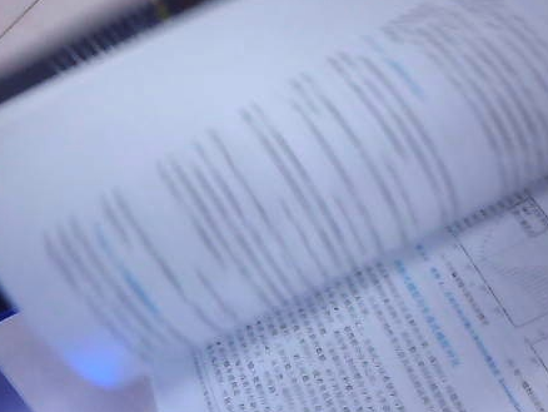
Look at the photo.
(1) Quick one: depth of pixel (524, 333), in millimeters?
Solution: 251 mm
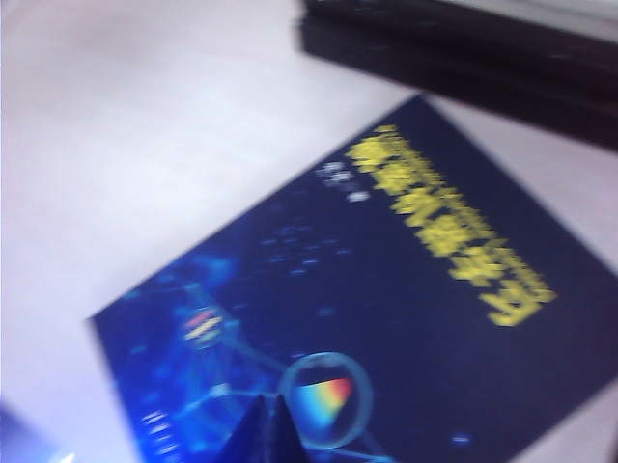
(2) Quick one: depth of pixel (42, 37), in millimeters?
Solution: 438 mm
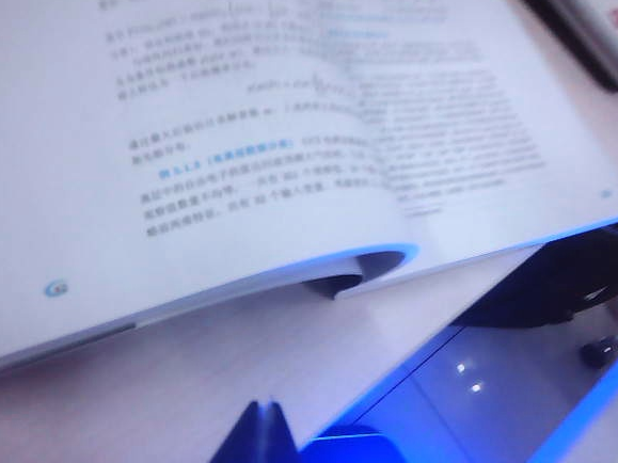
(3) Quick one: depth of pixel (167, 172), in millimeters?
Solution: 149 mm
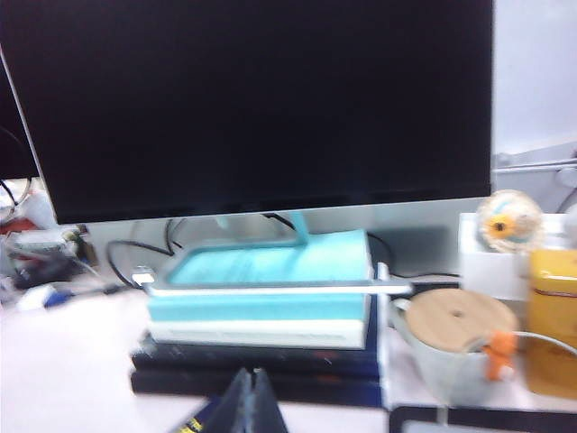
(4) Quick one: depth of pixel (130, 80), in millimeters?
Solution: 461 mm
